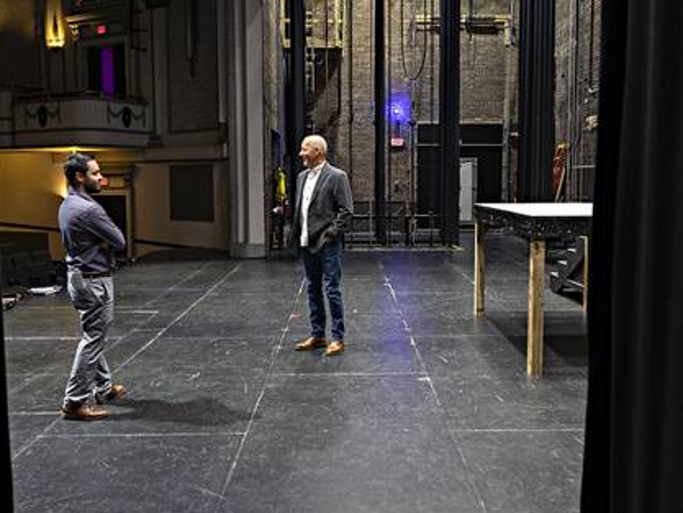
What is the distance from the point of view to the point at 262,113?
44.6ft

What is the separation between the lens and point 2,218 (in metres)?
18.2

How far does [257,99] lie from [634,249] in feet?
41.5

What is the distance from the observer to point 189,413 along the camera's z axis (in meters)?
4.37

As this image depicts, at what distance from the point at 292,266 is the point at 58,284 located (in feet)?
12.4

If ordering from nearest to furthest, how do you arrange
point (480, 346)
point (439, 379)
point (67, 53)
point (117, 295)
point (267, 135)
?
point (439, 379), point (480, 346), point (117, 295), point (267, 135), point (67, 53)

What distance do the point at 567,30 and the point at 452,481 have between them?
597 inches

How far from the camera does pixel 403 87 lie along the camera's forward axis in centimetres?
1886

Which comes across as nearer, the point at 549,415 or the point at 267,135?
the point at 549,415

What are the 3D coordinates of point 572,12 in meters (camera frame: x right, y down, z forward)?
(5.32, -5.62, 15.80)

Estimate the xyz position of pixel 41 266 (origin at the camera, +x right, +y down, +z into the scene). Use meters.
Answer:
(-4.54, 0.15, 10.46)

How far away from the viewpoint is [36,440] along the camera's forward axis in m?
3.97

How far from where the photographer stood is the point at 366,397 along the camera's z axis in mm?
4642

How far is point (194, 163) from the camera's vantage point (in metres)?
15.4

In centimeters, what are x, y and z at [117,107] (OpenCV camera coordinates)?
(-485, -323, 1491)

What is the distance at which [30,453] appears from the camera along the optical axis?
12.4ft

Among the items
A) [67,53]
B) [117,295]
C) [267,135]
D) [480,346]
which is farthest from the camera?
[67,53]

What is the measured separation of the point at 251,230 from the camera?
13.4 metres

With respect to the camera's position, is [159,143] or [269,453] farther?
[159,143]

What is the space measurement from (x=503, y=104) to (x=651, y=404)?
747 inches

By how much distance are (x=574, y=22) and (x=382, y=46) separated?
16.0ft

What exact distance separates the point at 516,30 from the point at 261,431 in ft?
56.8

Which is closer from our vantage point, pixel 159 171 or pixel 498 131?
pixel 159 171
